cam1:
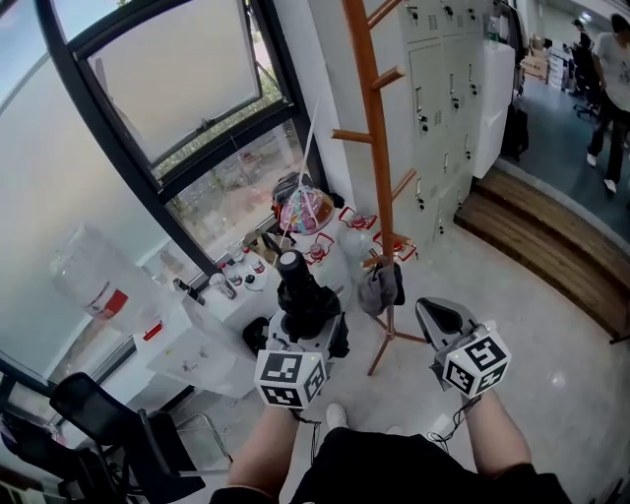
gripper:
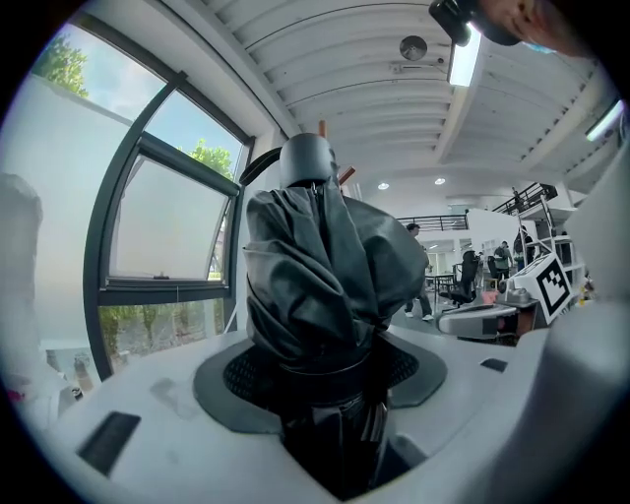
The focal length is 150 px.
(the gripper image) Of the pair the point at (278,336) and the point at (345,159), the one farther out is the point at (345,159).
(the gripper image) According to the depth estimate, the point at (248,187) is 1164 millimeters from the camera.
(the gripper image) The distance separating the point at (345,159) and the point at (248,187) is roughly 1604 millimeters.
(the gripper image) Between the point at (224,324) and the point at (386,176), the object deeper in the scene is the point at (386,176).
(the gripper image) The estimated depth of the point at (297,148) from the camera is 92 millimeters.
